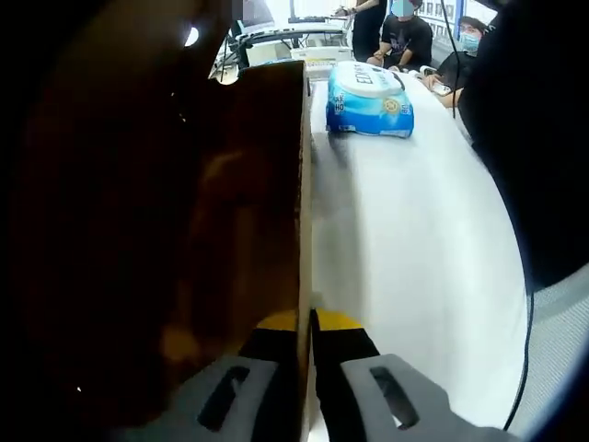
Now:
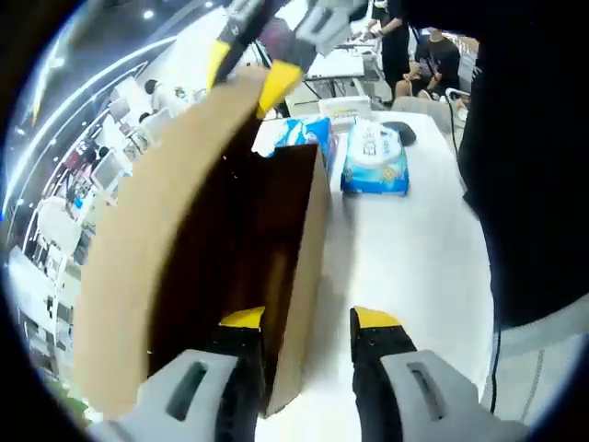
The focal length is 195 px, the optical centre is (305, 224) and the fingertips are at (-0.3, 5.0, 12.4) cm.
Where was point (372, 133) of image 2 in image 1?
[362, 67]
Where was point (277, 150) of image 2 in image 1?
[242, 73]
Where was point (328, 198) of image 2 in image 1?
[310, 138]
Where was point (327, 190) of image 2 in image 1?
[309, 128]
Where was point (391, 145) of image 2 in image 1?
[388, 79]
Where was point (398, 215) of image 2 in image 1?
[400, 158]
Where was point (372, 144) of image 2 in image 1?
[365, 75]
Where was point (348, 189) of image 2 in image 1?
[337, 125]
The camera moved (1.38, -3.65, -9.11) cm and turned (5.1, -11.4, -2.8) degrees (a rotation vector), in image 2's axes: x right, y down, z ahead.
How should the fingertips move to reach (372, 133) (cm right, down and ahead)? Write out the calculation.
In image 1: (362, 67)
Lens distortion: too large to triangulate
Estimated depth ≈ 27.3 cm
Right of the camera ≈ 10.6 cm
Down from the camera ≈ -14.5 cm
From the fingertips = (right, down, depth) − fingertips = (10.6, -14.5, 27.3) − (-0.3, 5.0, 12.4) = (10.9, -19.5, 14.9) cm
Would the fingertips close on that exact spot? no
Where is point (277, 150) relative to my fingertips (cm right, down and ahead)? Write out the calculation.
In image 1: (242, 73)
Lens distortion: too large to triangulate
Estimated depth ≈ 24.3 cm
Right of the camera ≈ -3.8 cm
Down from the camera ≈ -9.7 cm
From the fingertips = (right, down, depth) − fingertips = (-3.8, -9.7, 24.3) − (-0.3, 5.0, 12.4) = (-3.5, -14.7, 11.9) cm
Would the fingertips close on that exact spot? no
